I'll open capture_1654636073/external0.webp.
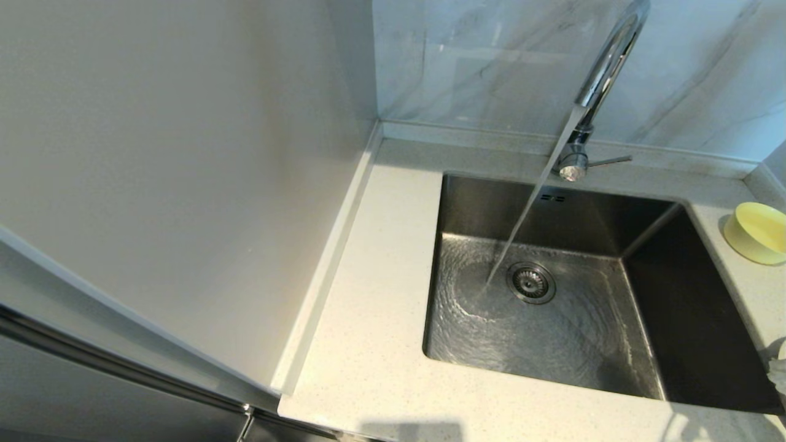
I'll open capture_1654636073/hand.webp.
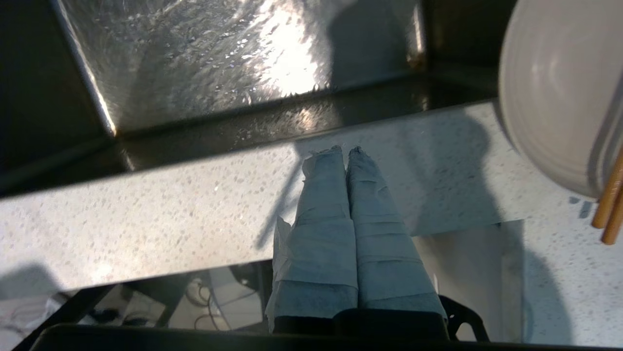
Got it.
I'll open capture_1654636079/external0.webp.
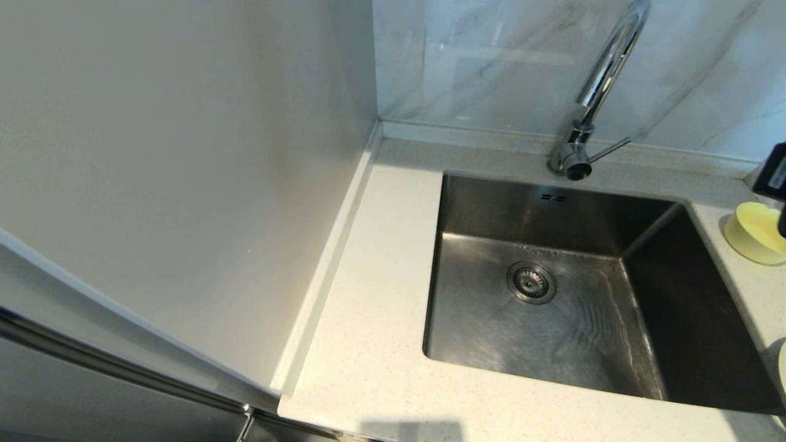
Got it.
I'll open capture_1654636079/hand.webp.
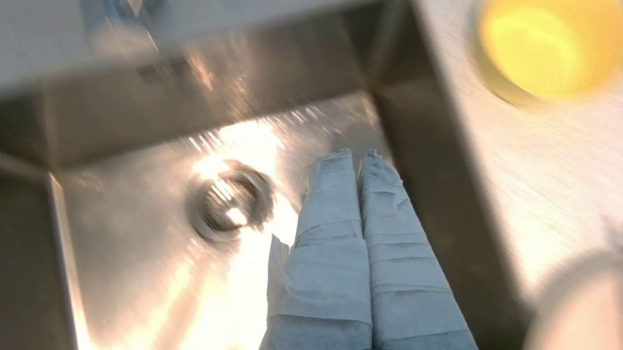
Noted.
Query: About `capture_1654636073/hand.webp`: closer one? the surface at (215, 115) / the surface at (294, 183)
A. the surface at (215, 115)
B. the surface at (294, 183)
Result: B
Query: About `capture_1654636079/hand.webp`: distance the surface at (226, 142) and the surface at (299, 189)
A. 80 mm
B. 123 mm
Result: B
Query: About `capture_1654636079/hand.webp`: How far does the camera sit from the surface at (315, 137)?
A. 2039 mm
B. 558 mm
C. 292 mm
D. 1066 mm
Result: B
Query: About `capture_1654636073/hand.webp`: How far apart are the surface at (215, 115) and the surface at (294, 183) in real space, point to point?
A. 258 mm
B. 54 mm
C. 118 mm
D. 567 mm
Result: A
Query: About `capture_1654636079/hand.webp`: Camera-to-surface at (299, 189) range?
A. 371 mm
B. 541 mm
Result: B
